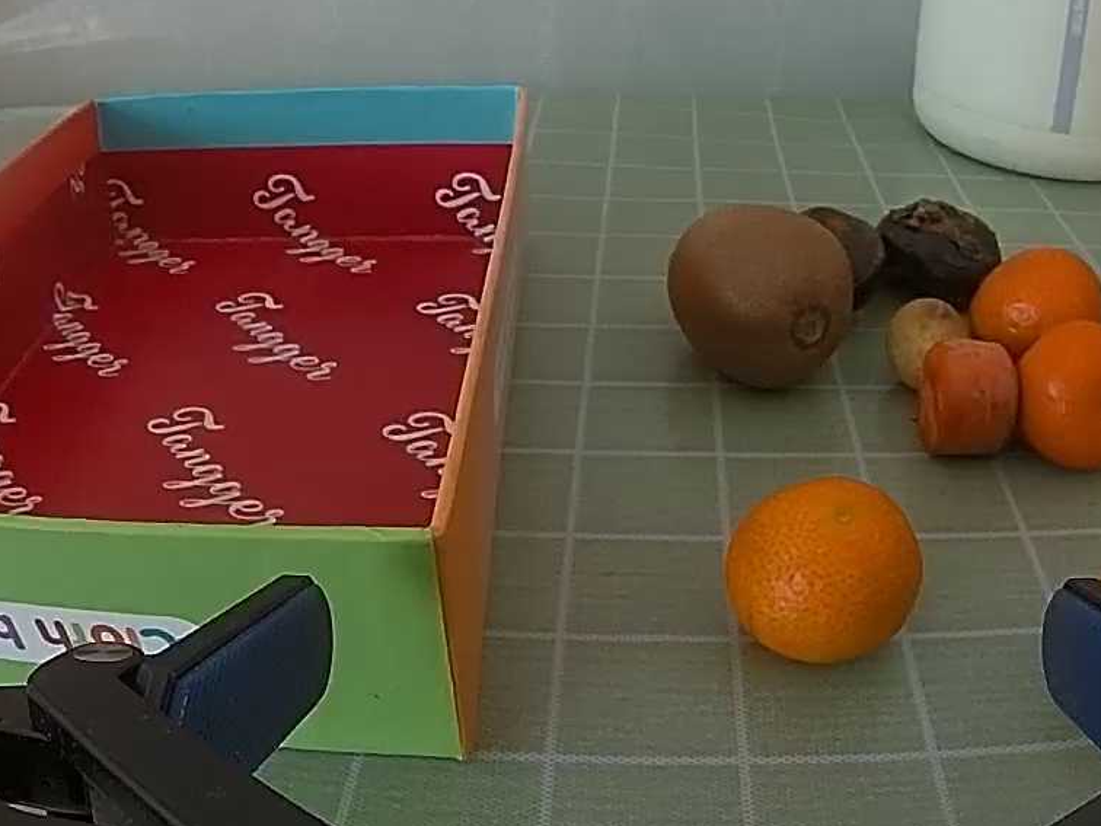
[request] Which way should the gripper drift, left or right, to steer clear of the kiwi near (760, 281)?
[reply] left
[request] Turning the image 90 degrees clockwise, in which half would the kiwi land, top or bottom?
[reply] bottom
